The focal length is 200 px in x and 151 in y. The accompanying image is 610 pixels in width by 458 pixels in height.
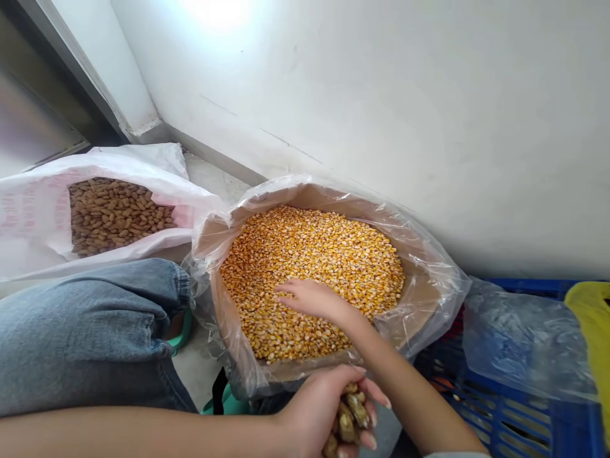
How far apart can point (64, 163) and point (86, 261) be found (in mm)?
226

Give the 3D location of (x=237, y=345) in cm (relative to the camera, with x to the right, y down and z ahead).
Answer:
(-10.8, 24.6, 30.8)

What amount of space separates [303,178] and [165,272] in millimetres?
368

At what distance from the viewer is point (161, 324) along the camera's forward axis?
241 mm

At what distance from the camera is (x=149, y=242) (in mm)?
376

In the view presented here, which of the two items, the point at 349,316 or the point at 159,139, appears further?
the point at 159,139

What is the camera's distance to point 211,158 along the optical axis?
653 mm

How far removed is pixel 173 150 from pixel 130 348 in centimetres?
69.7

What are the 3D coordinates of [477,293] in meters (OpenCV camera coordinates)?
(0.350, 0.177, 0.498)

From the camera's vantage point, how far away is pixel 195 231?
1.072ft

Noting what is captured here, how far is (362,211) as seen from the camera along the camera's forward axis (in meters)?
0.518

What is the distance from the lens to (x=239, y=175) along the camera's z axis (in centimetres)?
67.9

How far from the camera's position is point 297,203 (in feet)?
1.745

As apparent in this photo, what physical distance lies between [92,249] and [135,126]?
1.561 feet

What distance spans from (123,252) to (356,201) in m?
0.511

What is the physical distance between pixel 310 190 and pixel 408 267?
352 mm

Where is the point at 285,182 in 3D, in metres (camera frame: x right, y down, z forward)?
(-0.044, -0.131, 0.419)

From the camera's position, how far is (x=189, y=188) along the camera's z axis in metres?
0.376

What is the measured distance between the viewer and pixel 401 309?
44.2 cm

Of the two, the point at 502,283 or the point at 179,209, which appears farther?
the point at 502,283

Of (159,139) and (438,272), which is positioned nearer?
(438,272)

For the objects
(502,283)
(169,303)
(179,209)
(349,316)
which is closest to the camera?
(349,316)

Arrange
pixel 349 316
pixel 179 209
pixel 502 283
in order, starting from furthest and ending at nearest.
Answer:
pixel 502 283 > pixel 179 209 > pixel 349 316
